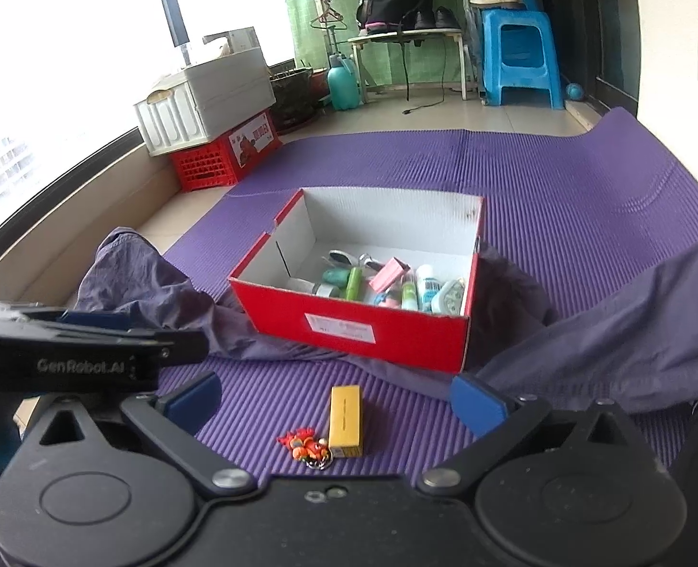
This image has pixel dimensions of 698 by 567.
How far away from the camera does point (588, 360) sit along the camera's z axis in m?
0.31

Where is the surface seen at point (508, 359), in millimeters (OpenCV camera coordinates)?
(176, 82, 358)

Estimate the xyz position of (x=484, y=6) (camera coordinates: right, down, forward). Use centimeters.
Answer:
(56.3, -114.0, 105.6)

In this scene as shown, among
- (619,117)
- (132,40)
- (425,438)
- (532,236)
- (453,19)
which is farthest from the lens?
(453,19)

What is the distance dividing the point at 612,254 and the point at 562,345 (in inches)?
11.43

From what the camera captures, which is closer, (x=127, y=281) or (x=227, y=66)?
(x=127, y=281)

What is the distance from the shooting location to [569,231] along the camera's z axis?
1.806ft

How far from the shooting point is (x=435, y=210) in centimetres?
48.8

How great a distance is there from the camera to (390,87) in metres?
1.69

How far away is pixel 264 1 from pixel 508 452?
7.234 ft

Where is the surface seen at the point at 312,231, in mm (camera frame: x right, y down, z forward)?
(-61, -87, 592)

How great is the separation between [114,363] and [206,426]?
32.3 cm

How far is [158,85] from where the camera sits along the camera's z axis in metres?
0.79

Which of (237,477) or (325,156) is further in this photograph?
(325,156)

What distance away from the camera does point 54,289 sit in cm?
69.2

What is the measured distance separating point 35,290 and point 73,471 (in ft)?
3.08

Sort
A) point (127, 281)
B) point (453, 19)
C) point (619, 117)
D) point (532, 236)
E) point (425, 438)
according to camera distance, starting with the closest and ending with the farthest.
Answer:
1. point (425, 438)
2. point (127, 281)
3. point (532, 236)
4. point (619, 117)
5. point (453, 19)

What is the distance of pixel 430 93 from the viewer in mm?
1520

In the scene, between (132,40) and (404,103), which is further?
(404,103)

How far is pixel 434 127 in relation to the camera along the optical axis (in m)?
1.11

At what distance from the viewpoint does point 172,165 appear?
3.439 ft

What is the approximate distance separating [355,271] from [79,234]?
0.80 meters

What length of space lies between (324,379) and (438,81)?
5.480 ft
